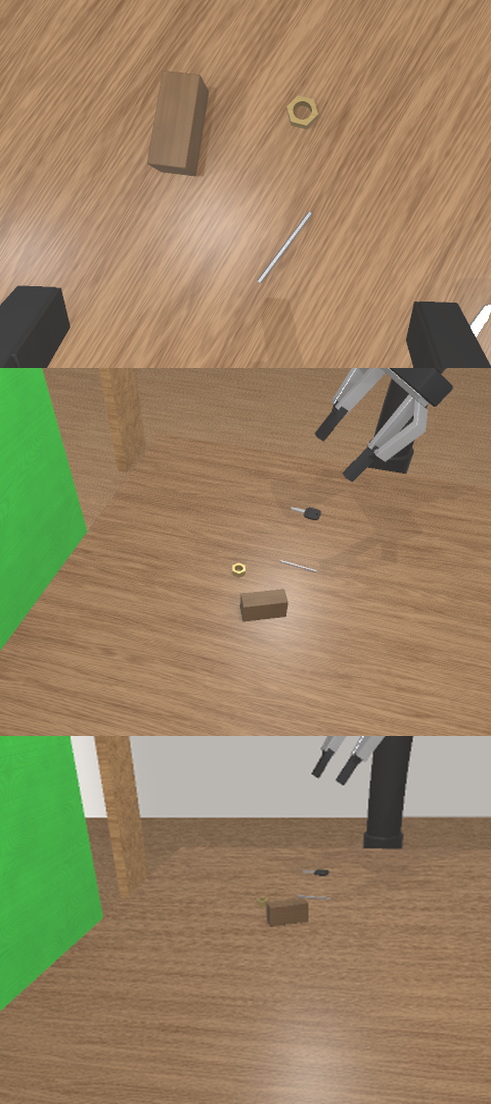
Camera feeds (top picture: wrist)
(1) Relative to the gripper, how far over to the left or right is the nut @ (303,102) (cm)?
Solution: right: 1.9 cm
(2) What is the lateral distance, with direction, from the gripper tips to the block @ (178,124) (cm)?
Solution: left: 6.0 cm
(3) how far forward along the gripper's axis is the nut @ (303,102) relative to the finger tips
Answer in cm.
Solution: 22.7 cm
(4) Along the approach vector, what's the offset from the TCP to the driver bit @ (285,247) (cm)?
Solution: 17.3 cm
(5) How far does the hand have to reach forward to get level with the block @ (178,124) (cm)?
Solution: 19.3 cm
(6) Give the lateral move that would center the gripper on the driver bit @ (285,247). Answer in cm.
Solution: right: 0.7 cm
